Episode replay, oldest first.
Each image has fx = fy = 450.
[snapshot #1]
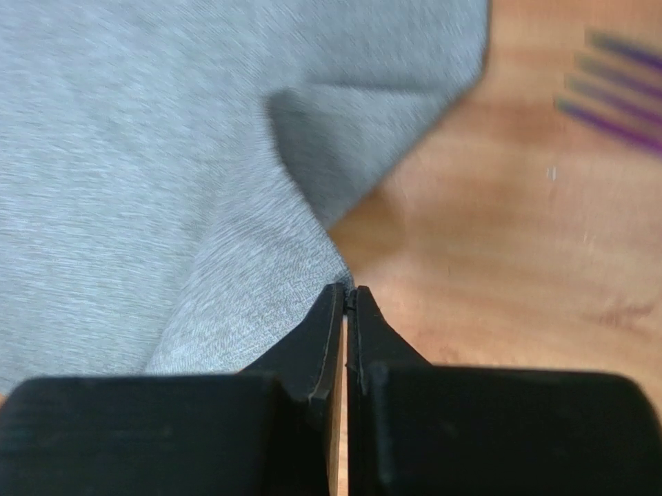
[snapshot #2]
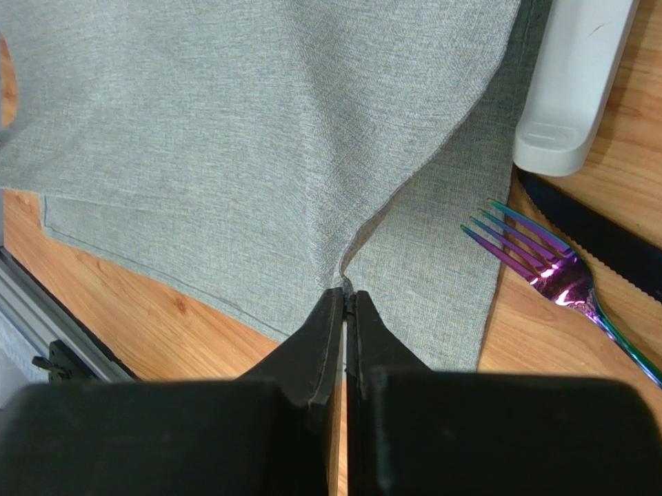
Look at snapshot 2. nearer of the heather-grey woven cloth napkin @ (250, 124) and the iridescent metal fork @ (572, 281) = iridescent metal fork
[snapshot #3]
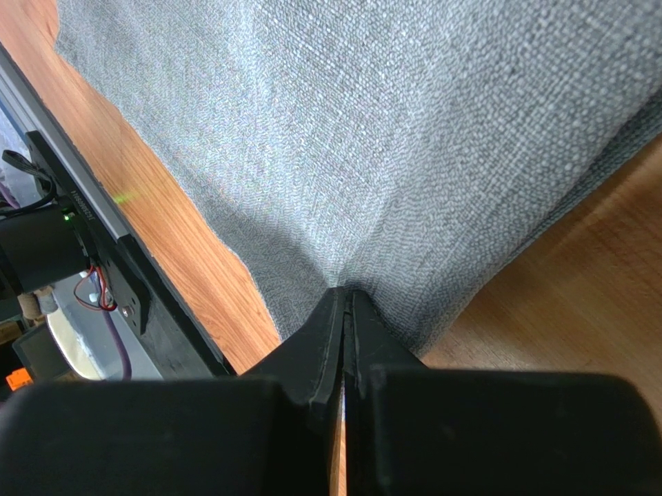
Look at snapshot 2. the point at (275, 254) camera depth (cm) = 31.3
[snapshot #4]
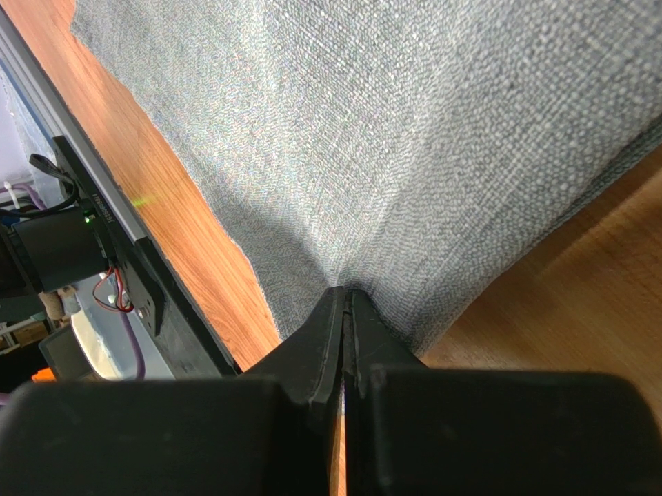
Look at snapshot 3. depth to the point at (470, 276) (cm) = 11.0
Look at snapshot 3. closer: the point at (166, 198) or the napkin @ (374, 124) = napkin @ (374, 124)
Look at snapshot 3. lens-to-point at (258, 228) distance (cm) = 18.1
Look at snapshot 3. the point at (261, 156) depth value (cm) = 15.9
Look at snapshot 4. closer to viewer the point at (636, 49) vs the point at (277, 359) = point at (636, 49)
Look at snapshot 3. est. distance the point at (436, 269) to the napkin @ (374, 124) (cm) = 4.1
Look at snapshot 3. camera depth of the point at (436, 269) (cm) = 11.6
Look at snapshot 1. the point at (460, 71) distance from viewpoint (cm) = 15.5
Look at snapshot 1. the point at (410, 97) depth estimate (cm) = 16.0
